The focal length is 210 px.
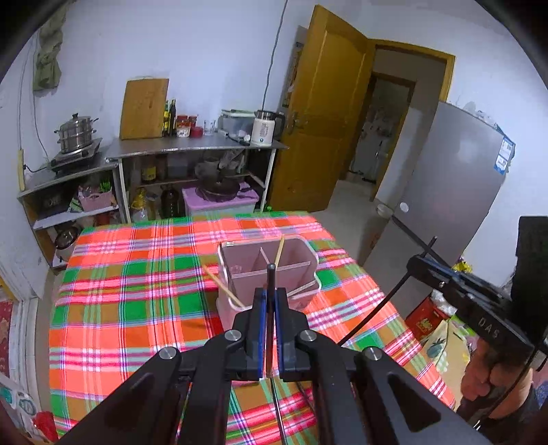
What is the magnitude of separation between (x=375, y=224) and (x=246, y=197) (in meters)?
1.70

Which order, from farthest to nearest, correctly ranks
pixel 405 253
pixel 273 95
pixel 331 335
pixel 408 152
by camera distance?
pixel 408 152, pixel 273 95, pixel 405 253, pixel 331 335

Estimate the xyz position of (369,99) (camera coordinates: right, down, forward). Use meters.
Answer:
(1.554, -2.237, 2.546)

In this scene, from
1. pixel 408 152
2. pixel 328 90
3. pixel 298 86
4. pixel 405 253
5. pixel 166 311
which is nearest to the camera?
pixel 166 311

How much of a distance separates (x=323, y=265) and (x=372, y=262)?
95.2 cm

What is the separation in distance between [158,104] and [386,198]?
3.04 meters

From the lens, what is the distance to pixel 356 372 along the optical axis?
6.3 centimetres

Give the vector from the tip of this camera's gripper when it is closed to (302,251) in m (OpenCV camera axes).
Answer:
(0.053, -0.015, 0.227)

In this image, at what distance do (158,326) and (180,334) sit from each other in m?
0.04

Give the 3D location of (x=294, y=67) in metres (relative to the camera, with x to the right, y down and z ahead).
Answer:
(0.181, -1.393, 1.281)

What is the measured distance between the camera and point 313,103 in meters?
1.36

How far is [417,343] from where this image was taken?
36.1 cm

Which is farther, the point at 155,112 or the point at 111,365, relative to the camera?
the point at 155,112

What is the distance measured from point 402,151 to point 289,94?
195.6 cm

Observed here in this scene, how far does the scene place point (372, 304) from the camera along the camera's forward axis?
1.441ft

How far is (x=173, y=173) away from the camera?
138.6 cm

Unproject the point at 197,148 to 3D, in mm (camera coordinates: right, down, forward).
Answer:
(-426, -523, 1075)

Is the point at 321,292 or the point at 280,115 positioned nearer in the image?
the point at 321,292

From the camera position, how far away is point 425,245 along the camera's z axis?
0.93m

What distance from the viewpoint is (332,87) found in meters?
1.33

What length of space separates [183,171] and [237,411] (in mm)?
1539

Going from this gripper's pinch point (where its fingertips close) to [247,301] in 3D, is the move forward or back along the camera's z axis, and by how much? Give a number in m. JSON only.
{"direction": "forward", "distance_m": 0.197}

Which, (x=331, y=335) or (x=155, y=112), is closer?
(x=331, y=335)

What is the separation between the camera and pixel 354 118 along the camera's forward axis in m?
1.67

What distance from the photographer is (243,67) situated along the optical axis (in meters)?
1.22

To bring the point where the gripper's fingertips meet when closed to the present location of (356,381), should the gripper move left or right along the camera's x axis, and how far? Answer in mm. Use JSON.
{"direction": "right", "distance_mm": 33}

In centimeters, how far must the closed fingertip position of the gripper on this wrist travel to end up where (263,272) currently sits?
17.9
